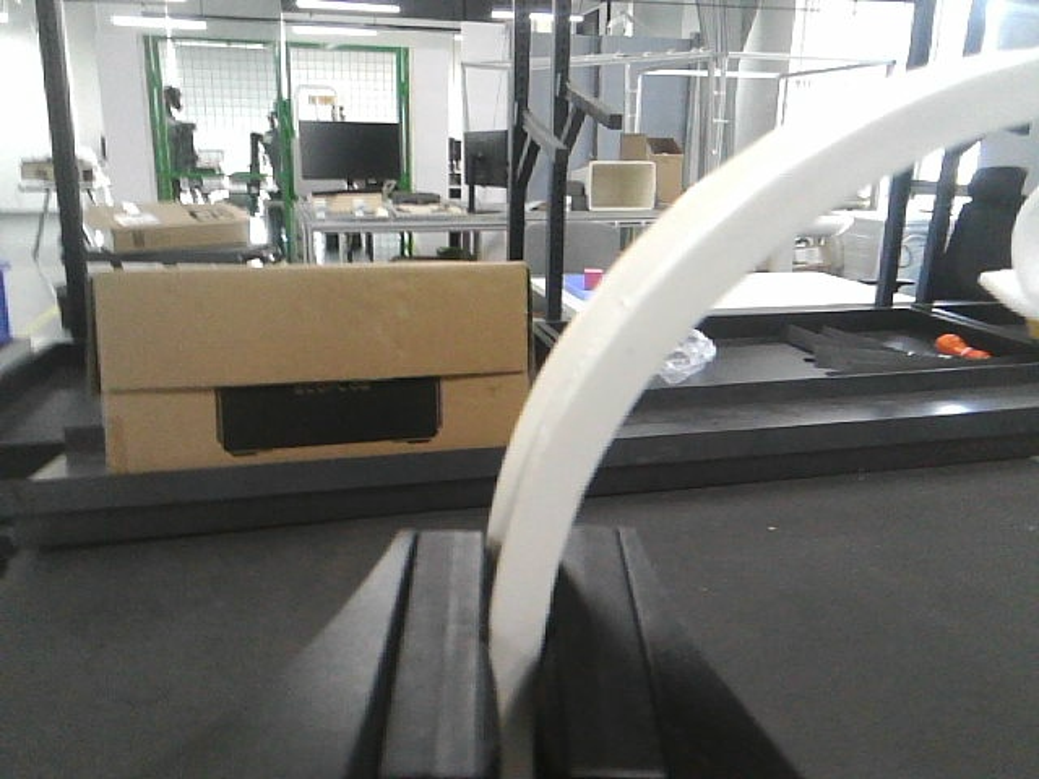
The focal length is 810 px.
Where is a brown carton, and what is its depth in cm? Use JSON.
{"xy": [310, 365], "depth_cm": 90.0}
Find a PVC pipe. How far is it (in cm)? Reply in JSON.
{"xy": [544, 489], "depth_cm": 8.6}
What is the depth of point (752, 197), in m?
0.08
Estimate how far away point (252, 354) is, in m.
0.89
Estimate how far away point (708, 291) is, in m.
0.08
